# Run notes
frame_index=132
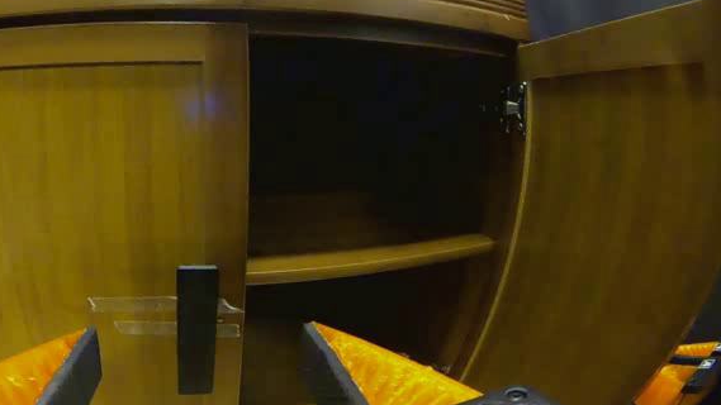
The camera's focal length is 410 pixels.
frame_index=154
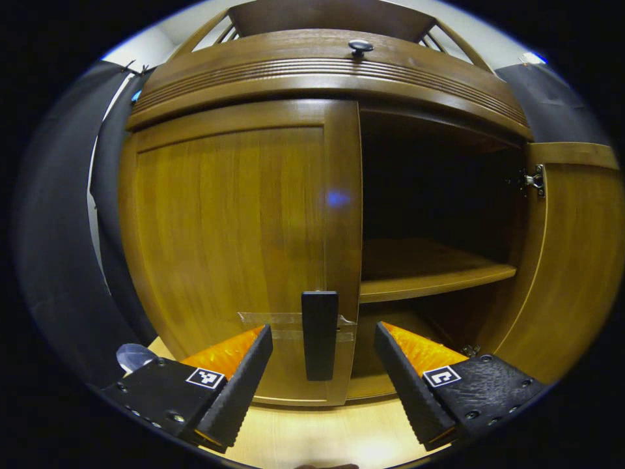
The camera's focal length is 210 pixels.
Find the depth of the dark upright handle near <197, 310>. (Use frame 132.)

27.3 cm

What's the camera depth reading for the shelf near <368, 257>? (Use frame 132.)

37.1 cm

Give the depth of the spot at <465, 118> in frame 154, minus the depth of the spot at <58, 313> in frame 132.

-9.8 cm

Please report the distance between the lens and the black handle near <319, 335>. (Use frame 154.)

17.2 cm

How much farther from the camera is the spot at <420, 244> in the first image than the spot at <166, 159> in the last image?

25.1 cm

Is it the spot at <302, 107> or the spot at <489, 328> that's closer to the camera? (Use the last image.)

The spot at <302, 107>

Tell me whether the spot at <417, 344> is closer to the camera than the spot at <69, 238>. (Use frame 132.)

No

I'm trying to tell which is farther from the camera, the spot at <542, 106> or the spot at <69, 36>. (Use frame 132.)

The spot at <542, 106>

